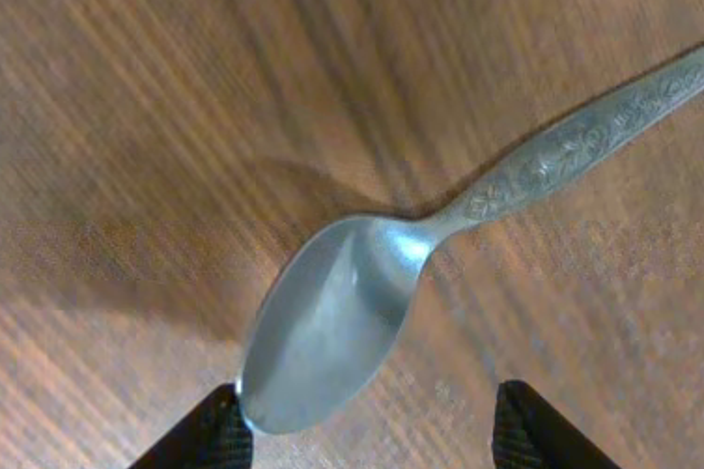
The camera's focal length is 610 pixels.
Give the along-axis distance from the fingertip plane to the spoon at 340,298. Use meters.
0.022
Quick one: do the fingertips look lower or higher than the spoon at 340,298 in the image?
Lower
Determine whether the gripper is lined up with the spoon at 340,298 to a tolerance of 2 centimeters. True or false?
True
